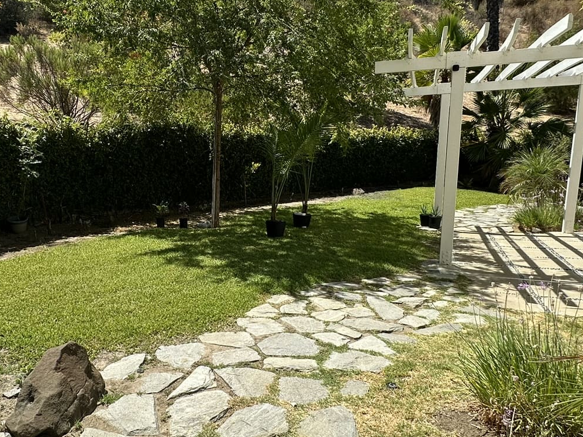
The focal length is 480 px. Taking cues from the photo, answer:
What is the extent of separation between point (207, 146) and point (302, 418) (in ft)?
29.6

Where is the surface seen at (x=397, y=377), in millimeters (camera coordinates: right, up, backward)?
(710, -1120, -3485)

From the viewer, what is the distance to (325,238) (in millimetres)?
8343

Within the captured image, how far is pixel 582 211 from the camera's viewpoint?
1054 cm

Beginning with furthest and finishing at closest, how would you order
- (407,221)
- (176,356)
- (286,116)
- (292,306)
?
(407,221), (286,116), (292,306), (176,356)

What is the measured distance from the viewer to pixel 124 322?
4.12m

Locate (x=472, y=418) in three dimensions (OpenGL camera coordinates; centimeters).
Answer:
(103, -118, -298)

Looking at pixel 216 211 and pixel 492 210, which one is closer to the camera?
pixel 216 211

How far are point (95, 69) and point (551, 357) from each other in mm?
8976

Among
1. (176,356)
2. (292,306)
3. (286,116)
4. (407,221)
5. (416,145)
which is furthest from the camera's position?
(416,145)

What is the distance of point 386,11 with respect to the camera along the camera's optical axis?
9554mm

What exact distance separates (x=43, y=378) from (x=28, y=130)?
6172mm

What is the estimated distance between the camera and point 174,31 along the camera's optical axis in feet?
22.7

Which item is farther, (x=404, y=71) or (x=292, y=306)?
(x=404, y=71)

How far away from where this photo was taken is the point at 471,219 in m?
10.8

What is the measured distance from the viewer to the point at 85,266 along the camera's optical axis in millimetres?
5871

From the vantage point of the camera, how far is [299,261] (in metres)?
6.69

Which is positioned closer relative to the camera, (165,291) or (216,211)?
(165,291)

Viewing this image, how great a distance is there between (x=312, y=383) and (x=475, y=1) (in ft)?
56.2

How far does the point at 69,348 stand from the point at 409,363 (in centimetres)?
244

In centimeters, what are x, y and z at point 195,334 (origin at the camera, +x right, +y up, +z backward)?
(-85, -101, -406)

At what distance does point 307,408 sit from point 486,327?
6.14ft

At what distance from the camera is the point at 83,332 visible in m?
3.82
